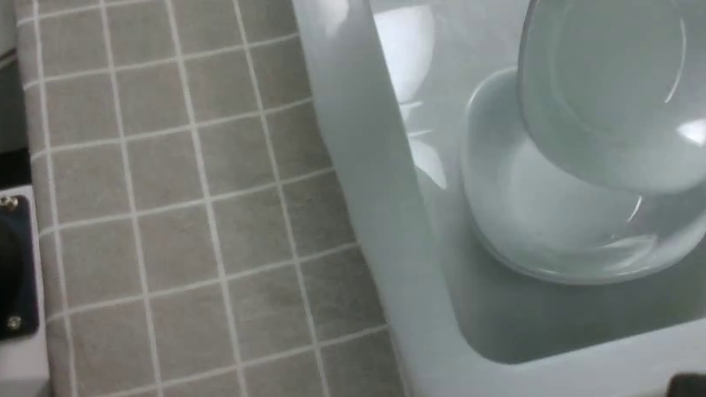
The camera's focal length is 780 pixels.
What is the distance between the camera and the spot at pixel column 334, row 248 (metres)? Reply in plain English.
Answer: Looking through the camera, the spot at pixel column 334, row 248 is about 0.42 m away.
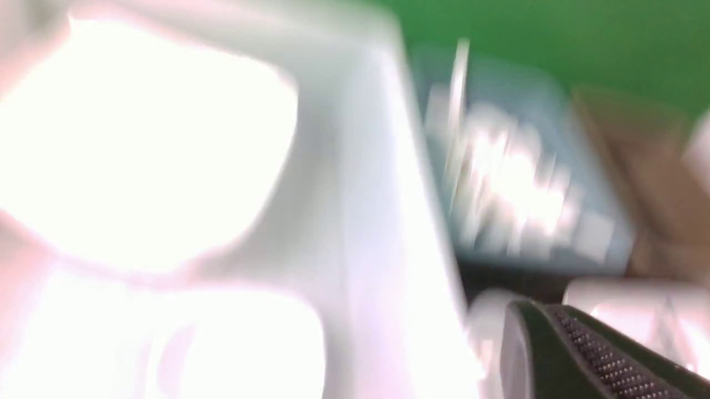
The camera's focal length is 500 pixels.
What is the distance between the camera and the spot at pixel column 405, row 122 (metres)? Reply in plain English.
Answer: Looking through the camera, the spot at pixel column 405, row 122 is about 0.47 m away.
